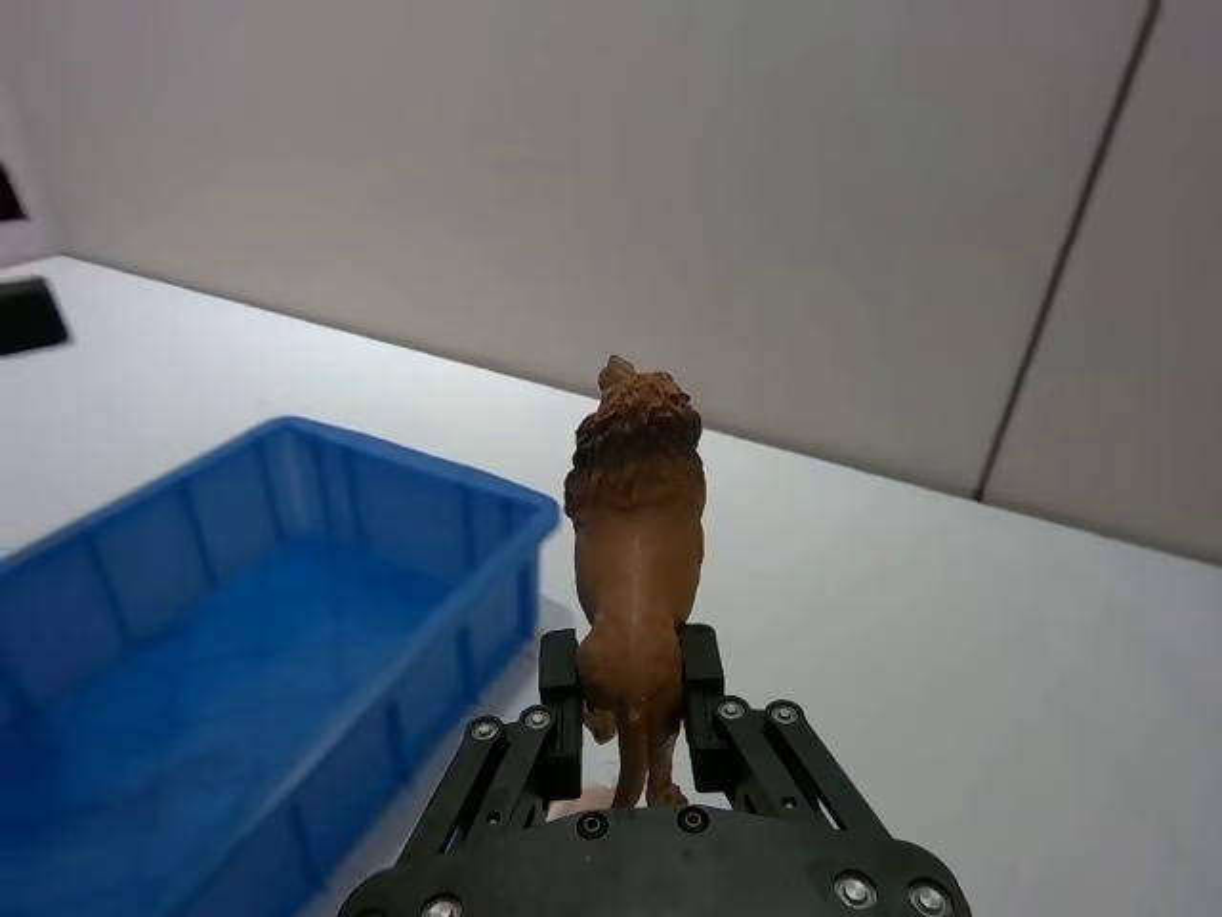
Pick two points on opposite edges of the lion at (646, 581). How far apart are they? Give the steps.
Physical size ≈ 2.7 cm
Endpoints: (577, 581), (697, 581)
Apparent size = 697 - 577 = 120 px
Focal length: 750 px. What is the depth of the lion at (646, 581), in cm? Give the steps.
Distance from the camera = focal length * physical size / apparent size = 750 * 2.7 / 120 = 16.9 cm
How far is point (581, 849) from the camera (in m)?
0.107
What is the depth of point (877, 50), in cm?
41.6
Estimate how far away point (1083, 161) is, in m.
0.395
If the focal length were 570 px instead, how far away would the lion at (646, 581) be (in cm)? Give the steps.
Distance from the camera = focal length * physical size / apparent size = 570 * 2.7 / 120 = 12.8 cm
